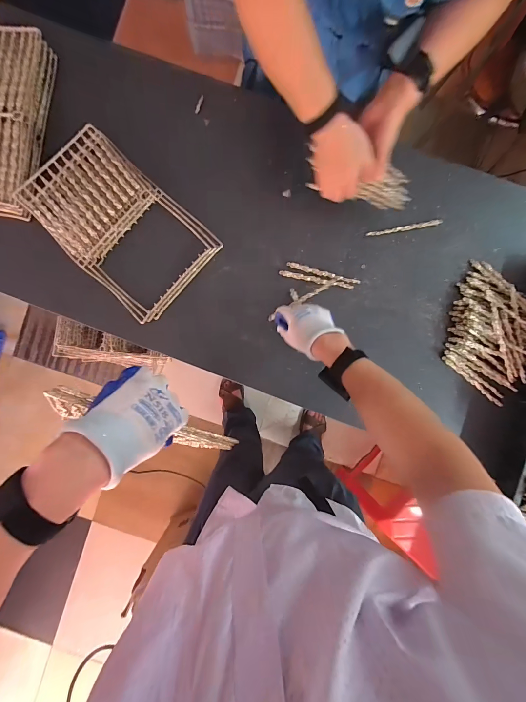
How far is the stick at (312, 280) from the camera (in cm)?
64.6
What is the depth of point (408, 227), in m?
0.650
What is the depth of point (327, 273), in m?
0.645
